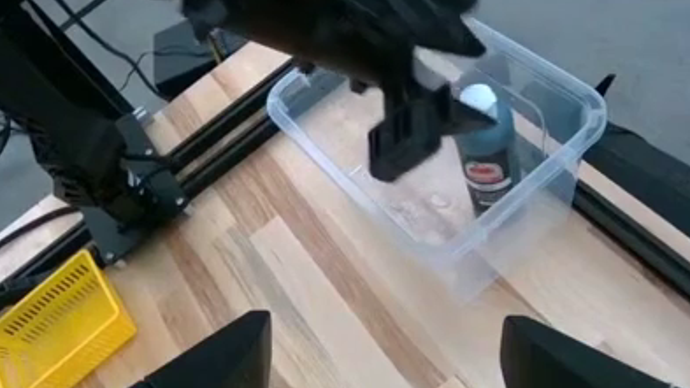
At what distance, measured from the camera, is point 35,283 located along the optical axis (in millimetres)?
665

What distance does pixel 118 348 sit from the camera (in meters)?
0.623

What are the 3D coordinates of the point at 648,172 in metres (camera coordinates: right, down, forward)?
(0.484, -0.032, 0.919)

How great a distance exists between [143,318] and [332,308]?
230mm

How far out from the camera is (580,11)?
1843 mm

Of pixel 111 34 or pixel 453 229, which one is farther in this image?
pixel 111 34

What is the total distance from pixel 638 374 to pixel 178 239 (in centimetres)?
65.7

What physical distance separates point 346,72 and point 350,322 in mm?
274

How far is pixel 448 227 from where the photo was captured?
0.583m

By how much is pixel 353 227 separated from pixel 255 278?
12.2 centimetres

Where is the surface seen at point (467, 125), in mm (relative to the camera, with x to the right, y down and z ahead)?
(89, -49, 419)

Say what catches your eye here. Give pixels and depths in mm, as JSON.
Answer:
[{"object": "bottle", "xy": [483, 150], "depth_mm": 466}]

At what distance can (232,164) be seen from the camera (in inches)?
28.47

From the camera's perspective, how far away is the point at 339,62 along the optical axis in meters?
0.366

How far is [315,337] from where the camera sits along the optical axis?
0.562 meters

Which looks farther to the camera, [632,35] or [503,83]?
[632,35]

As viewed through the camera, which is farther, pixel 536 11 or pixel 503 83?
pixel 536 11

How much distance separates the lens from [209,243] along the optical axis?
2.197 ft
